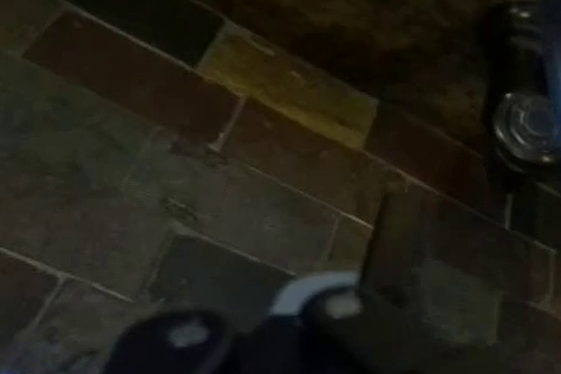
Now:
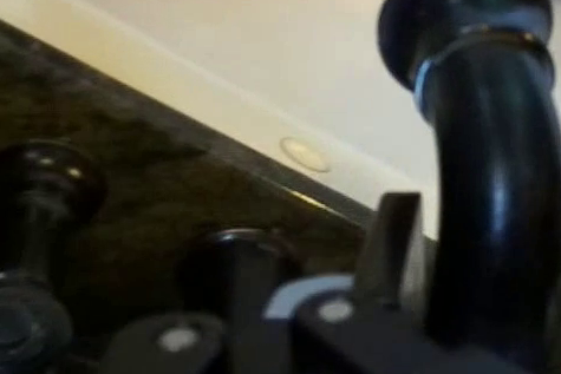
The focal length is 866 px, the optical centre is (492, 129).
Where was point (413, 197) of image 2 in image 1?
moved
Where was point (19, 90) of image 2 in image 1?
out of view
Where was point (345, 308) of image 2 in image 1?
on the gripper
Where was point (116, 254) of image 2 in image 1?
out of view
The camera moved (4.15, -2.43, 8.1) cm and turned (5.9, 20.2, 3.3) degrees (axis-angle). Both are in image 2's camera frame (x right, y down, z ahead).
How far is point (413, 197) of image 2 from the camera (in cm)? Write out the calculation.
Match in image 1: it moved, so can't triangulate
Depth ≈ 14.9 cm
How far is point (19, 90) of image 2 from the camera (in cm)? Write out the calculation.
Match in image 1: out of view, so can't triangulate
Depth ≈ 35.1 cm
